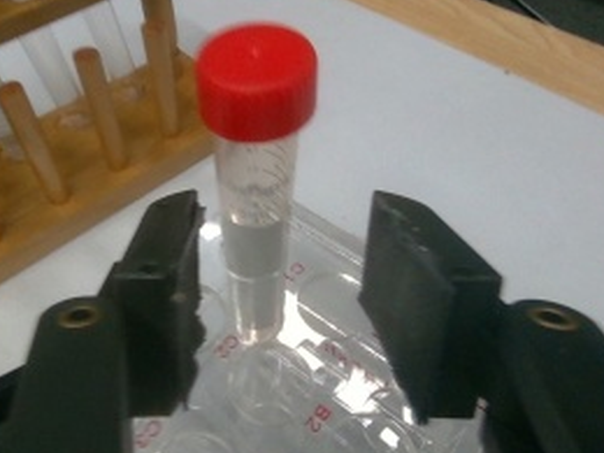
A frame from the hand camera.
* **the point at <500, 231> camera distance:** 22.6 centimeters
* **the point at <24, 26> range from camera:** 16.9 centimeters
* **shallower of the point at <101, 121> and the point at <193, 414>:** The point at <193, 414>
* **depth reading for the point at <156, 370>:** 7.6 centimeters
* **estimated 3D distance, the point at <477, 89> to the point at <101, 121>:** 20.0 centimeters
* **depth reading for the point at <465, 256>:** 8.1 centimeters
